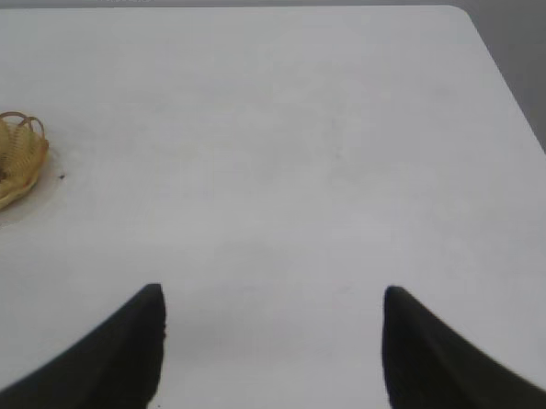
More than 26 centimeters between the camera and the basket @ 21,159? Return JSON.
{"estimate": true}
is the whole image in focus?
No, the tabletop is fairly clear but the dark shapes at the bottom edge are blurry.
I want the one farther from the camera, the point at 513,34 or the point at 497,88. Return JSON.
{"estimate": "point at 513,34"}
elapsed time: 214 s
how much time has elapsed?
214 s
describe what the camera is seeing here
A pale, mostly bare tabletop with part of a tan woven basket at the left edge and two dark blurry gripper fingers at the bottom.
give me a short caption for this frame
Gripper over a mostly empty white table
